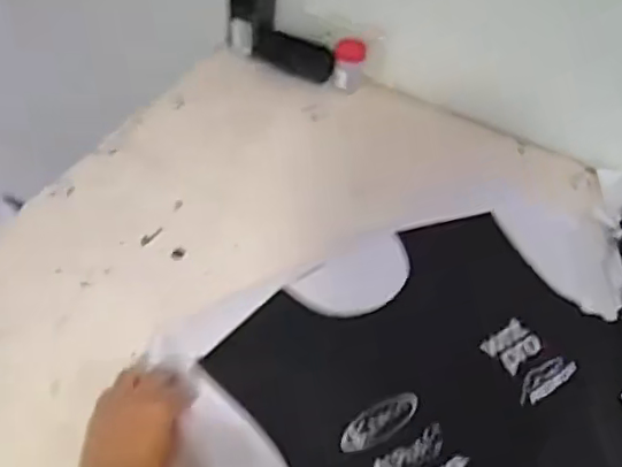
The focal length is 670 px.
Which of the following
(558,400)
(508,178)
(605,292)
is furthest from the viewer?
(508,178)

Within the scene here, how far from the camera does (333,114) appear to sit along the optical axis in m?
0.95

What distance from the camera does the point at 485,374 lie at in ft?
2.23

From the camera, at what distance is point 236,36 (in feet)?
3.41

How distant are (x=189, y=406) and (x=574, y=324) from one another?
41.6 centimetres

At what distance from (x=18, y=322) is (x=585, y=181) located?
2.324 ft

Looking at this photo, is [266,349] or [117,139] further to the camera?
[117,139]

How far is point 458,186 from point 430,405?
319 millimetres

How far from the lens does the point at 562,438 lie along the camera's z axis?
0.63 m

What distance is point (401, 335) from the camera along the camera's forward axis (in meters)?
0.71

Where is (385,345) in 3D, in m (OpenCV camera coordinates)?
(0.078, 0.117, 0.705)

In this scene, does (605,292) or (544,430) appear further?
(605,292)

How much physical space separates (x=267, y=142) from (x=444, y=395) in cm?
41.2

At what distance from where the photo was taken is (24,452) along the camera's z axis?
0.59 meters

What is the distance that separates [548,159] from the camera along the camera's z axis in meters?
0.92

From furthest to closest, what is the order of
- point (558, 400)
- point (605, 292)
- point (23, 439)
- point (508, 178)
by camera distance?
point (508, 178), point (605, 292), point (558, 400), point (23, 439)

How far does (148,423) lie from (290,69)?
2.021 feet

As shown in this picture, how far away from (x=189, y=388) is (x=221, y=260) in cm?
17.6

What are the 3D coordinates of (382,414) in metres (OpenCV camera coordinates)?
(0.068, 0.172, 0.640)

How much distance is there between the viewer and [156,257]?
756 millimetres

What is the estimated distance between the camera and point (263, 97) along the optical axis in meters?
0.97

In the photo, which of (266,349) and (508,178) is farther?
(508,178)

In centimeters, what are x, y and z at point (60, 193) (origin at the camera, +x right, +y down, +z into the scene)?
(-29.9, -4.7, 81.0)
